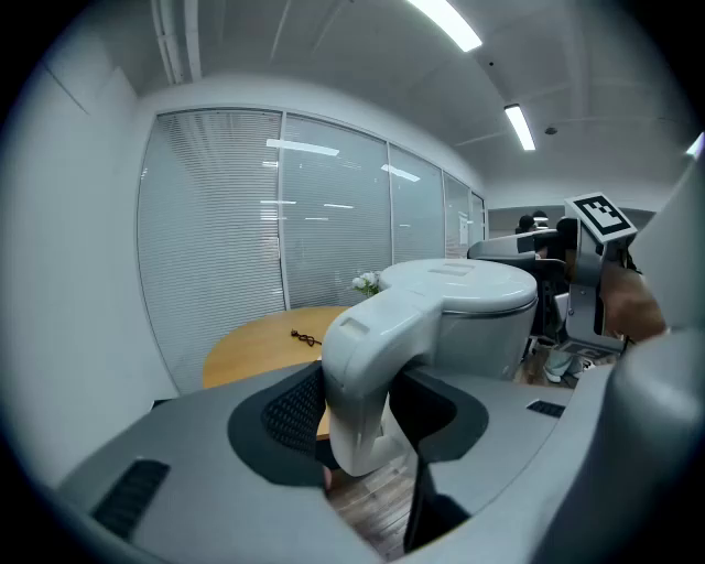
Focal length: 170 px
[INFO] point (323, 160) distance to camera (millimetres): 1116
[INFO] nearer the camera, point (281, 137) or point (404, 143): point (281, 137)
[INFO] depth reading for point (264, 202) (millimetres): 975
